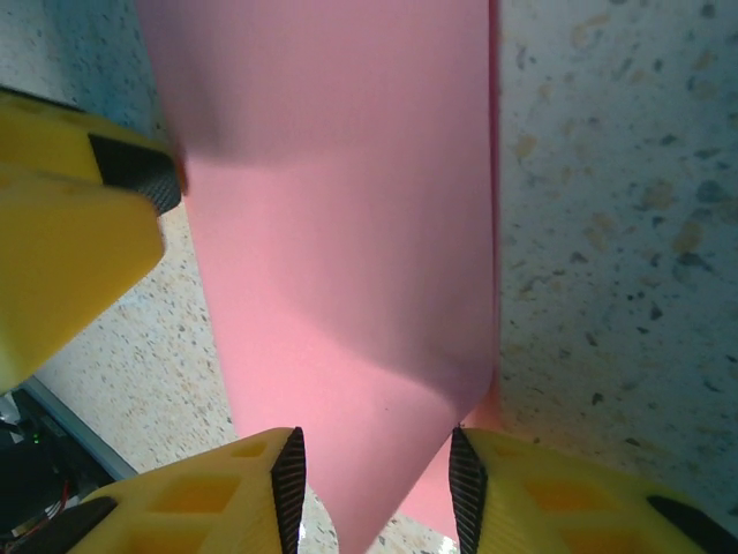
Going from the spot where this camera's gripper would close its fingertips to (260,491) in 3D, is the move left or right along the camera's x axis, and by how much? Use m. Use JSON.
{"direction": "left", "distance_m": 0.018}

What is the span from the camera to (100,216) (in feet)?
0.272

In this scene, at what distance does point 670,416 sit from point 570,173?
4.2cm

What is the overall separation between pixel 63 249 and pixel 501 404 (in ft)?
0.284

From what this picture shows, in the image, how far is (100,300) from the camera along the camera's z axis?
0.284 ft

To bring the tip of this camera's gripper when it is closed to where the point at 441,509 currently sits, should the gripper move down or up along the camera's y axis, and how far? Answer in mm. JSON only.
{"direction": "down", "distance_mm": 23}

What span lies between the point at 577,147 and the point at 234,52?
0.080 metres

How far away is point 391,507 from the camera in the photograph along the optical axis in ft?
0.416

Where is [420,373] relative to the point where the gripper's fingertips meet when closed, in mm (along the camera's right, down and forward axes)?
(10, -14, 9)

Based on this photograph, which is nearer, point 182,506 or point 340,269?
point 182,506

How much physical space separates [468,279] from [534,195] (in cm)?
2.0

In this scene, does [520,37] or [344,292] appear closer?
[520,37]

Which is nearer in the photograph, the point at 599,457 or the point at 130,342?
the point at 599,457

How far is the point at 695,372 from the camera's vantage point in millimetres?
67

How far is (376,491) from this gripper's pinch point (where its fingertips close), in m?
0.043

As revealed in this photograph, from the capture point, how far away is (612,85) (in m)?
0.061

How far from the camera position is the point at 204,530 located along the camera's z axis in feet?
0.189

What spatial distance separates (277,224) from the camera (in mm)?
115

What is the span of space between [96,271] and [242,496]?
0.051m

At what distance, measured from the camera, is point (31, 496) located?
36.2cm

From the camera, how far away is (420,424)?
107mm

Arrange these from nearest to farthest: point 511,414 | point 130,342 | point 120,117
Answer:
point 511,414 < point 120,117 < point 130,342

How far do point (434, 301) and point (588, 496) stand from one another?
43mm

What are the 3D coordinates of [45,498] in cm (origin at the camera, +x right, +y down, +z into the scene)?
(-27.0, 18.0, 37.2)

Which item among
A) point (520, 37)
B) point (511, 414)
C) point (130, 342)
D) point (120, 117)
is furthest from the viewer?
point (130, 342)

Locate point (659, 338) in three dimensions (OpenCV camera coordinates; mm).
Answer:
(44, 9, 68)

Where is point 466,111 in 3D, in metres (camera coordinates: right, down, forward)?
(0.016, -0.028, 0.075)
